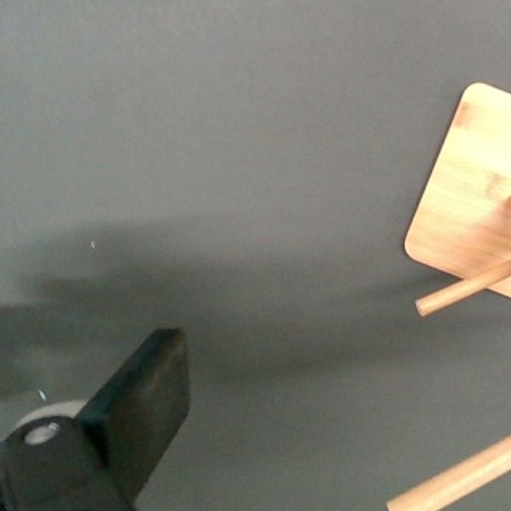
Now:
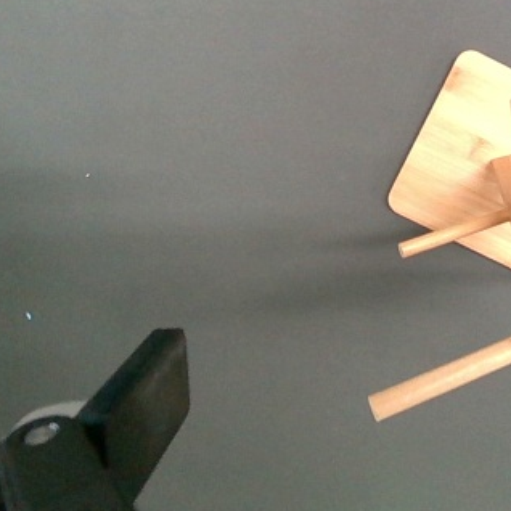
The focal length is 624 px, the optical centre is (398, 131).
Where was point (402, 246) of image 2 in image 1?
[420, 304]
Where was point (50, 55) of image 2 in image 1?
[46, 124]
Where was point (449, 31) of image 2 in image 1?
[454, 64]
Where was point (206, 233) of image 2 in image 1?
[218, 296]
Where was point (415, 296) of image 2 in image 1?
[442, 346]
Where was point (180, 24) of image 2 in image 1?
[176, 81]
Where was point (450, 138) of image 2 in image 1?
[465, 177]
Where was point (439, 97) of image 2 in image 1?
[449, 134]
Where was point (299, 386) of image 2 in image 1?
[328, 450]
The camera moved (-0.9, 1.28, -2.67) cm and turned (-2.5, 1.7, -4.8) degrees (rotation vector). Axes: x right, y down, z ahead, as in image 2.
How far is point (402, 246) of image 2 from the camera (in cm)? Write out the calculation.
Match in image 1: (420, 304)
Lens distortion: small
Corrected for the turn = (420, 304) rotated by (2.5, -1.7, 4.8) degrees = (388, 275)
Disparity in y = 275 - 246 = 29 px
Pixels from centre = 275 - 131 = 144 px
Depth = (focal length · move down - pixels from centre · move ahead) / disparity = (624 · 1.28 - 144 · (-2.67)) / 29 = (798.72 - (-384.48)) / 29 = 1183.2 / 29 = 40.8 cm
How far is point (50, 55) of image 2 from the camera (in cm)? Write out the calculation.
Match in image 1: (46, 124)
Lens distortion: small
Corrected for the turn = (46, 124) rotated by (2.5, -1.7, 4.8) degrees = (23, 66)
Disparity in x = 23 - 50 = -27 px
Pixels from centre = 23 - 398 = -375 px
Depth = (focal length · move right - pixels from centre · move ahead) / disparity = (624 · (-0.9) - (-375) · (-2.67)) / (-27) = (-561.6 - 1001.25) / (-27) = -1562.85 / (-27) = 57.9 cm
